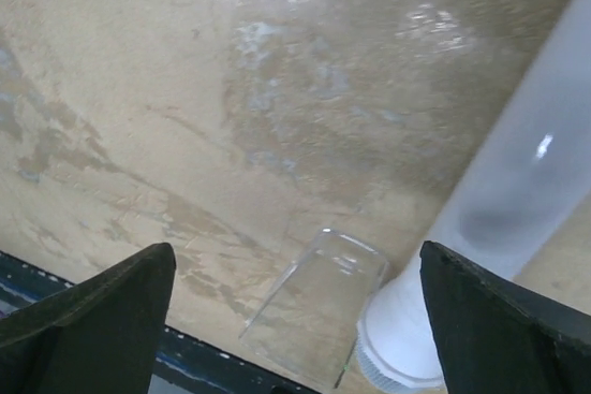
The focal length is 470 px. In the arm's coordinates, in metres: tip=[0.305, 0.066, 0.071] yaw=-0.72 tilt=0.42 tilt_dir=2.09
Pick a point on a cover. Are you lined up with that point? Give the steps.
Cover: pixel (314, 304)
Spot straight below the gripper: (356, 164)
Offset right in the picture ≈ -0.020 m
Offset up in the picture ≈ -0.115 m
Picture right, in the arm's axes = (cos(yaw), sin(yaw)) = (cos(-0.72), sin(-0.72)) = (0.752, -0.659)
Picture up, in the arm's axes = (-sin(yaw), cos(yaw)) = (0.659, 0.752)
Move = offset right * picture right + offset up * picture up = -0.020 * (0.752, -0.659) + (-0.115) * (0.659, 0.752) = (-0.091, -0.073) m
Goal = tip + move = (0.305, 0.066) + (-0.091, -0.073) = (0.214, -0.007) m
Length of the move = sqrt((-0.091)^2 + (-0.073)^2) = 0.117 m
Lined up (within 0.02 m)? 0.117 >= 0.02, so no
